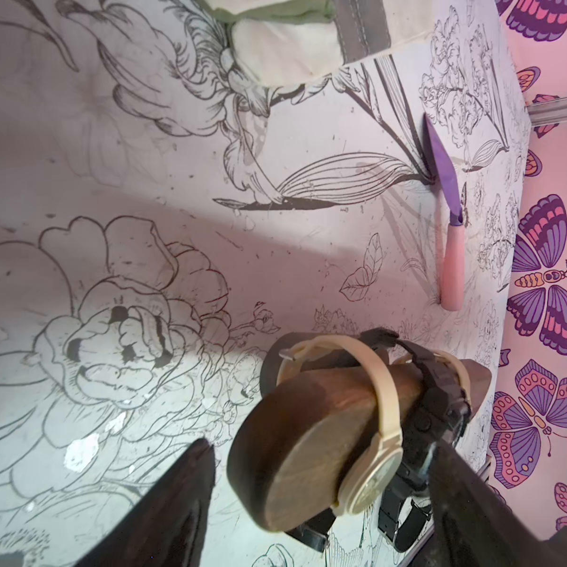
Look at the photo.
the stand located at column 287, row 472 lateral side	left
